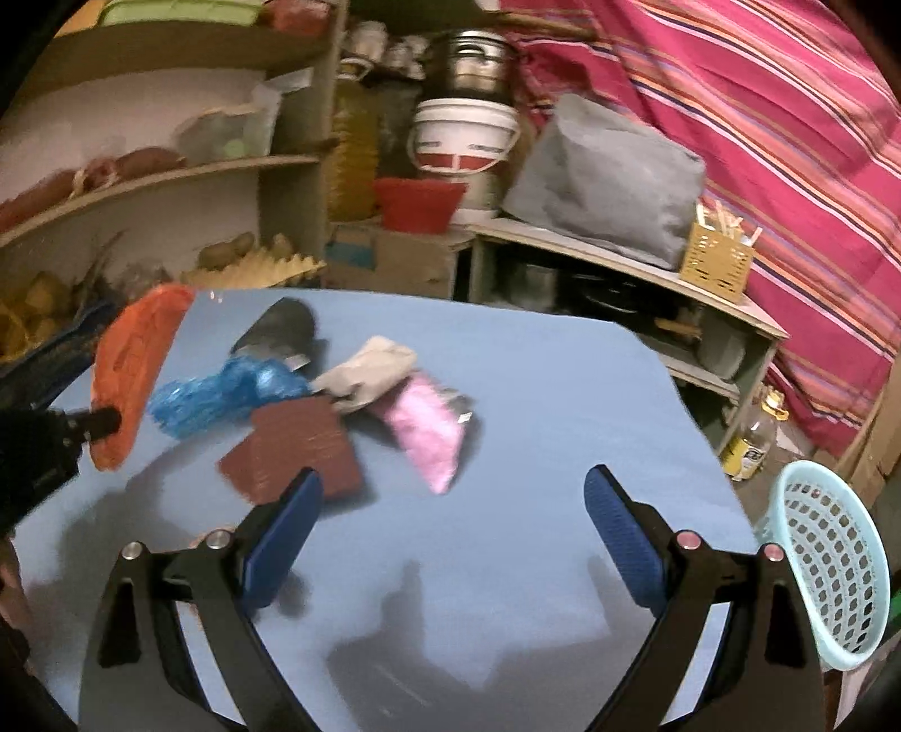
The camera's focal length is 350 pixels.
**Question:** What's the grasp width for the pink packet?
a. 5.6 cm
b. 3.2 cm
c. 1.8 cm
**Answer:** a

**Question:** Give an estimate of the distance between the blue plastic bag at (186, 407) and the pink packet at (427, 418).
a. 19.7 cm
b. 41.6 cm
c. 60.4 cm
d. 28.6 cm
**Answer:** a

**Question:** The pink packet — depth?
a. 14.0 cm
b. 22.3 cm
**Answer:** b

